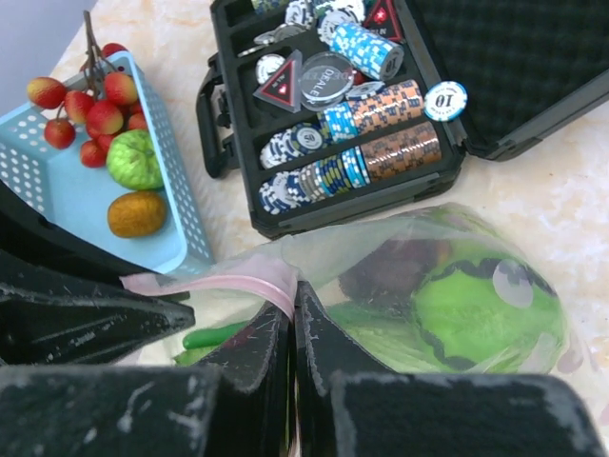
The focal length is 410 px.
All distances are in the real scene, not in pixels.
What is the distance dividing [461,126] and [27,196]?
0.516 meters

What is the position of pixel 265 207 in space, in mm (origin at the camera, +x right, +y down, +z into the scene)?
(-38, -21, 410)

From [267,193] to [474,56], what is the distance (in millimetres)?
237

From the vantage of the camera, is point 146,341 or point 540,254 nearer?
point 146,341

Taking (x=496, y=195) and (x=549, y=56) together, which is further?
(x=496, y=195)

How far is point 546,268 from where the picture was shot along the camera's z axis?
37.5 centimetres

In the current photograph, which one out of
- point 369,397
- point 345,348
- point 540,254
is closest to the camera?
point 369,397

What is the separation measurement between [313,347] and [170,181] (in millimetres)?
386

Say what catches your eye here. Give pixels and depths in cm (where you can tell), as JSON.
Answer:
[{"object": "green cucumber", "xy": [211, 335]}, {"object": "pink zipper strip", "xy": [225, 284]}, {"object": "orange fruit", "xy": [136, 213], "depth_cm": 45.9}, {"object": "green apple", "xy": [134, 158], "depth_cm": 45.4}]

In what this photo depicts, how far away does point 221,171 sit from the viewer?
0.482 meters

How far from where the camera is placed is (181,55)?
582 mm

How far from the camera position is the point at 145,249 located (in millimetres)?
488

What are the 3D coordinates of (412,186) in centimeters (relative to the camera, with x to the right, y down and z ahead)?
(10.0, -3.9, 38.1)

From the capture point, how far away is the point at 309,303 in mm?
116

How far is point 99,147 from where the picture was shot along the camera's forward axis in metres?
0.515

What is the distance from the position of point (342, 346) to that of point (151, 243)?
1.455 feet

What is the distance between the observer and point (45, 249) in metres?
0.186

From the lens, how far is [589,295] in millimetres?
360
